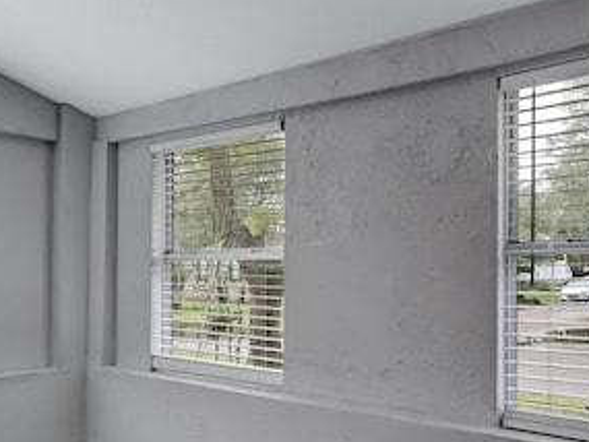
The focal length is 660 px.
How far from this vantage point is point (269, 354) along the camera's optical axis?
321 centimetres

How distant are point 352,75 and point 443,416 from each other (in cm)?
143

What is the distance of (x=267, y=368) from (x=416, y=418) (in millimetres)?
879

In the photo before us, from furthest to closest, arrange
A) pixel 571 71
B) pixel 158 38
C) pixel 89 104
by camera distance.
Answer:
pixel 89 104, pixel 158 38, pixel 571 71

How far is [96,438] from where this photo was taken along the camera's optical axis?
377 centimetres

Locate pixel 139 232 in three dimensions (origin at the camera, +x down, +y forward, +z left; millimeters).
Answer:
(70, 3746, 899)

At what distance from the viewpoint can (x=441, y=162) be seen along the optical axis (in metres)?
2.60

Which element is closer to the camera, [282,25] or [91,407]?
[282,25]

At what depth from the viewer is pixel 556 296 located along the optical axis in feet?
7.82

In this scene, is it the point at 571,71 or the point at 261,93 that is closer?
the point at 571,71

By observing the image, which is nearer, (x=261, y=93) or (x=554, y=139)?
(x=554, y=139)

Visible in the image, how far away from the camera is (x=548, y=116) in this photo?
2416mm

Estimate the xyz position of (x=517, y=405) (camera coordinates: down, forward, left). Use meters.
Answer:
(0.68, 2.43, -0.81)

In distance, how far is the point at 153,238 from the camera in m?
3.69

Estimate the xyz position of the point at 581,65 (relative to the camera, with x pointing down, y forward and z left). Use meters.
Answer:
(-0.52, 2.33, -0.96)

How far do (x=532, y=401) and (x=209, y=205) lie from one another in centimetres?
186

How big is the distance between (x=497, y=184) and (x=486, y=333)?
54 centimetres

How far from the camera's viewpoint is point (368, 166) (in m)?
2.80

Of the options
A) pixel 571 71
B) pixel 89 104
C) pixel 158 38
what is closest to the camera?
pixel 571 71

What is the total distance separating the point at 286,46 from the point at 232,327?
142cm

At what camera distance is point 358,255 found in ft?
9.20

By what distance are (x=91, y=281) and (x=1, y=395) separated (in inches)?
32.4

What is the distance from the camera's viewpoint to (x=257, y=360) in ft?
10.7
